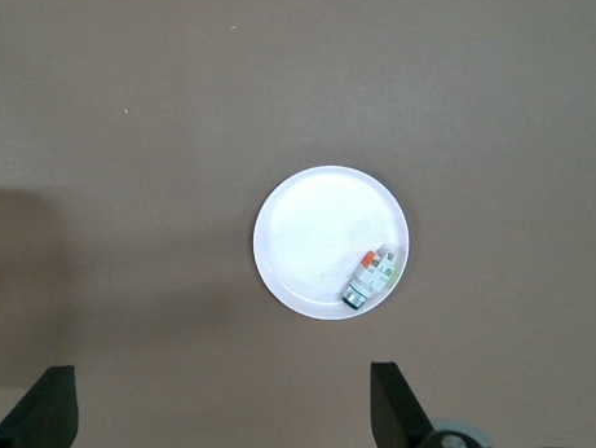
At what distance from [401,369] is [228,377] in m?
0.215

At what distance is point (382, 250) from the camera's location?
61.6 cm

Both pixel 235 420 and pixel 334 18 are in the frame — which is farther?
pixel 235 420

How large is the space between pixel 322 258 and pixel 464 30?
0.320 metres

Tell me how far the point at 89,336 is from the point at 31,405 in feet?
1.819

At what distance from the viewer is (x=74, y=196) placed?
0.609 meters

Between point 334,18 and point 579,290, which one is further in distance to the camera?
point 579,290

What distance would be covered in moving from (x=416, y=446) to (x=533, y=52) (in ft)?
1.971

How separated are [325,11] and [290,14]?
42 mm

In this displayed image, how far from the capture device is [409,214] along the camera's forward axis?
2.033ft

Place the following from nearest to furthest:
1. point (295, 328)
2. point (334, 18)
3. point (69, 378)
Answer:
1. point (69, 378)
2. point (334, 18)
3. point (295, 328)

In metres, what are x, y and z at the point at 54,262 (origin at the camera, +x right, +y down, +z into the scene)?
(-0.310, 0.049, 0.618)

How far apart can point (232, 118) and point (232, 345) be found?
11.10 inches

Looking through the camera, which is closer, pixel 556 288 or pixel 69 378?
pixel 69 378

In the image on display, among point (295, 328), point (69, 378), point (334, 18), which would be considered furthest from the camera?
point (295, 328)

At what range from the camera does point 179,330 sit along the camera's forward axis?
630 mm

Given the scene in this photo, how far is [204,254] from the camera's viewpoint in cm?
62.0

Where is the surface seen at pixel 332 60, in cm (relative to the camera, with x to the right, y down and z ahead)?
(4.2, -19.7, 59.7)

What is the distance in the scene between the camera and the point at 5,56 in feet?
1.928

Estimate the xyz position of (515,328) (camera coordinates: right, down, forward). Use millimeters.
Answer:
(262, 125, 637)

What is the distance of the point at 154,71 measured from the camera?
594mm

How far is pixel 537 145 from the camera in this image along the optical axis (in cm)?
61.3

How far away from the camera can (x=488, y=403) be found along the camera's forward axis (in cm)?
64.7
